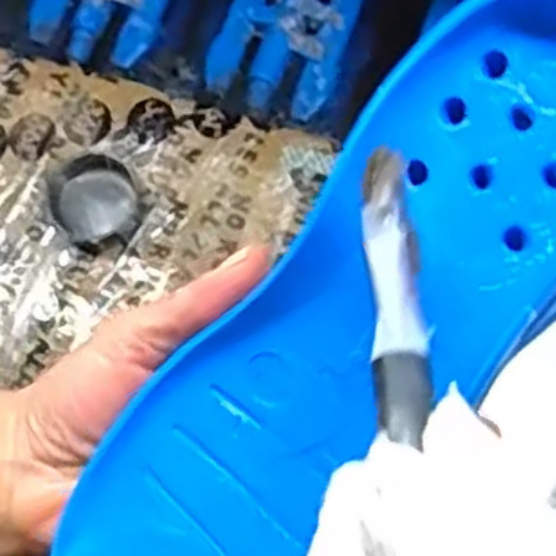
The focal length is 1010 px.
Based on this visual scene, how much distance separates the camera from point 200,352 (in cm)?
30.3

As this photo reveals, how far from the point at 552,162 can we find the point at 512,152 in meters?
0.011

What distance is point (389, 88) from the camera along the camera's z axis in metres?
0.278

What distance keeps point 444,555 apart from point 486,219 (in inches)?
4.40

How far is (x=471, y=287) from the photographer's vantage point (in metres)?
0.281

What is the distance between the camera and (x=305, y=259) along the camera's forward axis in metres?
0.289

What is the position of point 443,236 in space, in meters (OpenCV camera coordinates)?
(0.047, -0.012, 0.284)

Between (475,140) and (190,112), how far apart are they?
16.92 inches

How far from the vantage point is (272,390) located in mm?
303

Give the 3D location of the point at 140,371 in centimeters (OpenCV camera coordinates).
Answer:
(-4.2, 2.9, 31.6)

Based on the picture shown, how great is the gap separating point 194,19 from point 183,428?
2.281 ft

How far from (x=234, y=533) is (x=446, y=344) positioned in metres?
0.086

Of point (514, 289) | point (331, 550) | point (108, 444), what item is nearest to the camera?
point (331, 550)

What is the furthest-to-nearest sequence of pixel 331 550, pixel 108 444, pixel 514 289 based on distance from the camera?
pixel 108 444, pixel 514 289, pixel 331 550

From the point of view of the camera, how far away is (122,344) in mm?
317

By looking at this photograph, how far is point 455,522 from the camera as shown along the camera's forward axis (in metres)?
0.203

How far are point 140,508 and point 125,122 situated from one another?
1.403 ft

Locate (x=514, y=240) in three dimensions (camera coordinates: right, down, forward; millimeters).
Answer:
(65, -10, 278)

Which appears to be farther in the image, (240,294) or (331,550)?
(240,294)

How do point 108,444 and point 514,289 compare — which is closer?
point 514,289

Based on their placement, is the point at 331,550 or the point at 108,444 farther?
the point at 108,444

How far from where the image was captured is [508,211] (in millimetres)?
279

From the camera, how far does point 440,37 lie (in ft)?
0.902
